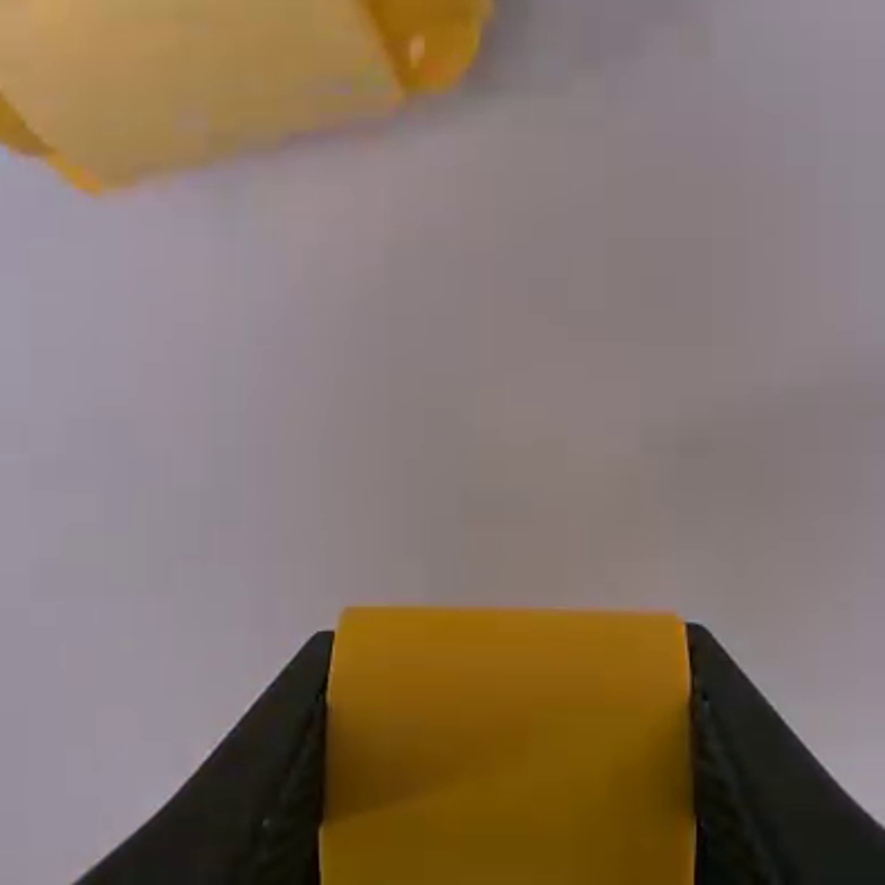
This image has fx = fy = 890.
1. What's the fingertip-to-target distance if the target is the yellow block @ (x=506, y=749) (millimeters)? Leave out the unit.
18
